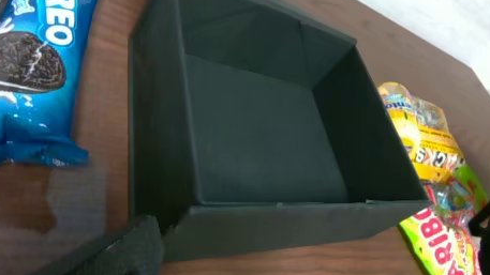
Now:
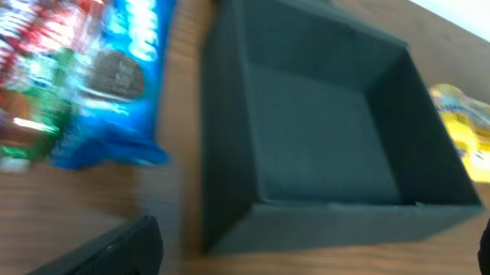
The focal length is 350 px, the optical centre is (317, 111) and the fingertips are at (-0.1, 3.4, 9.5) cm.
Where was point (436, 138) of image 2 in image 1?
[384, 135]
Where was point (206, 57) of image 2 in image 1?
[137, 45]
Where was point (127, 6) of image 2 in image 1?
out of view
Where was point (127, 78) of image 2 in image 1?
[36, 65]
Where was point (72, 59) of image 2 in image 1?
out of view
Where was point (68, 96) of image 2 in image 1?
out of view
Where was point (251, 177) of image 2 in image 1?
[188, 177]
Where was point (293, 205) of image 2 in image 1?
[235, 206]
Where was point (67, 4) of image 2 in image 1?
out of view
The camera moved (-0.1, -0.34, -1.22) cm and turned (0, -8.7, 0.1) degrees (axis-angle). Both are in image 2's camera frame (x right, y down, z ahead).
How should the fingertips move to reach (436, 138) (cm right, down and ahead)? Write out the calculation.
Same point in image 1: (384, 135)
Lens distortion: small
With the camera's turn undone = (384, 135) rotated by (0, 8.7, -0.1) degrees = (441, 136)
Shift in x = 441 - 436 = 5 px, too small to triangulate
Depth by eye ≈ 31.5 cm
Right of the camera = (x - centre x) × depth / focal length = (436 - 317) × 31.5 / 350 = 10.7 cm
Down from the camera = (y - centre y) × depth / focal length = (138 - 111) × 31.5 / 350 = 2.4 cm
Offset = (right, down, depth) - fingertips = (10.7, 2.4, 31.5) - (-0.1, 3.4, 9.5) = (10.8, -1.0, 22.0) cm
Would closing now pinch that exact spot? no
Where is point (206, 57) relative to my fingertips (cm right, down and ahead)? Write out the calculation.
Same point in image 1: (137, 45)
Lens distortion: small
With the camera's turn undone = (137, 45) rotated by (0, 8.7, -0.1) degrees = (200, 49)
Shift in y = 49 - 57 = -8 px, too small to triangulate
Depth by eye ≈ 29.1 cm
Right of the camera = (x - centre x) × depth / focal length = (206 - 317) × 29.1 / 350 = -9.2 cm
Down from the camera = (y - centre y) × depth / focal length = (57 - 111) × 29.1 / 350 = -4.5 cm
Offset = (right, down, depth) - fingertips = (-9.2, -4.5, 29.1) - (-0.1, 3.4, 9.5) = (-9.1, -7.9, 19.6) cm
Would closing now pinch that exact spot? no
